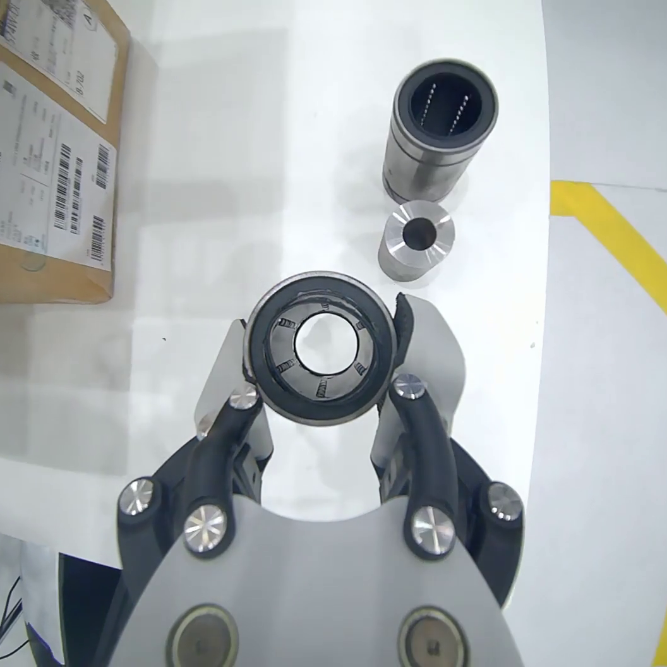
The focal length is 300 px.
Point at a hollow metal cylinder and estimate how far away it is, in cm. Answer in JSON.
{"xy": [420, 232], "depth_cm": 16.5}
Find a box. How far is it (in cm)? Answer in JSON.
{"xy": [24, 232], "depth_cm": 16.1}
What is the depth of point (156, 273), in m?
0.230
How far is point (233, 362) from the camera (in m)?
0.096
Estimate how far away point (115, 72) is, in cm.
22.1
